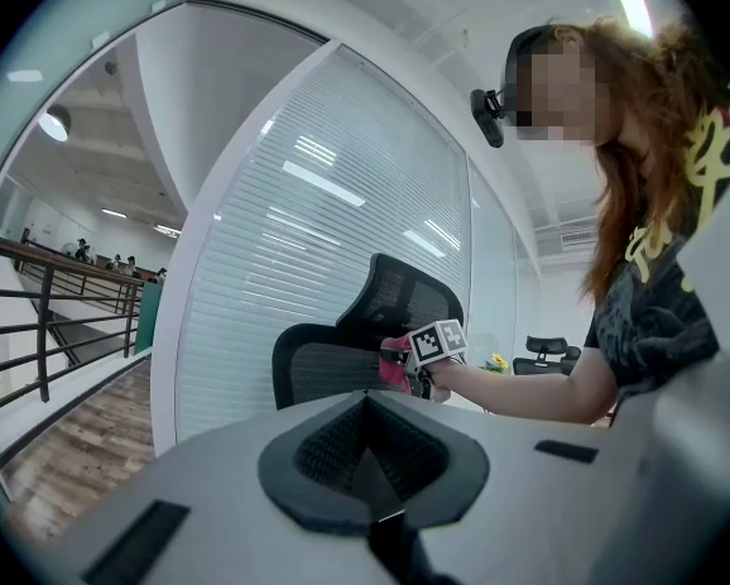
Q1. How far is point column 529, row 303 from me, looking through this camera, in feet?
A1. 6.9

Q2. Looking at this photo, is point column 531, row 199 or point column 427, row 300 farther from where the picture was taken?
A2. point column 531, row 199

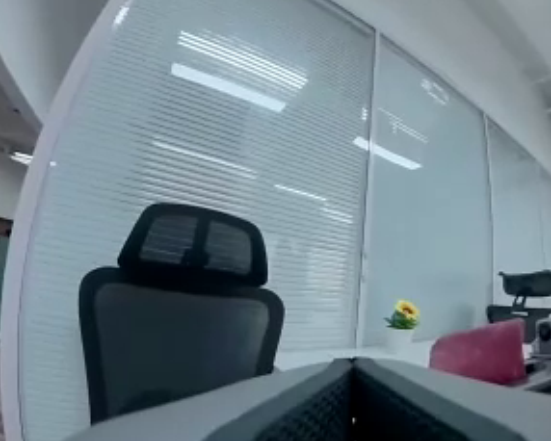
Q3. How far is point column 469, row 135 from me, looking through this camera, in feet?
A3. 5.2

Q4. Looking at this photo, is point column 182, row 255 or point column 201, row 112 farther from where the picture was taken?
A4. point column 201, row 112

